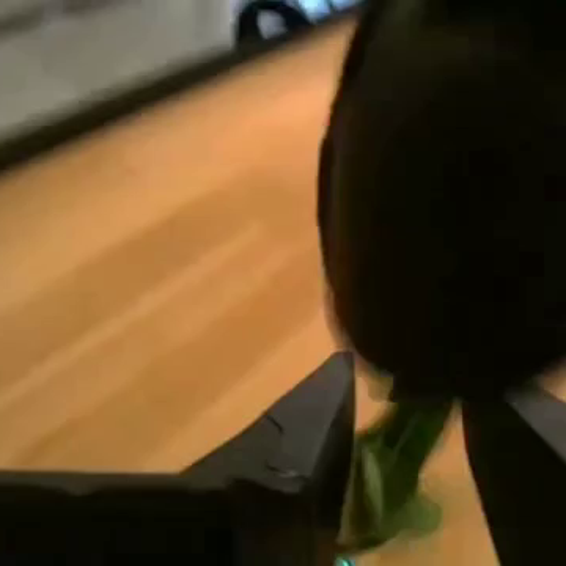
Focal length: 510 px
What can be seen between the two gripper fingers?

Something green

Where's the spot @ (470,187) relative to you, gripper frame, all three ways, in inches?

Right by 0.3 inches; up by 1.7 inches; back by 1.0 inches

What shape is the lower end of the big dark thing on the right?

Its lower end is smooth and rounded.

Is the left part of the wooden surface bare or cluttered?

The left part of the wooden surface is bare.

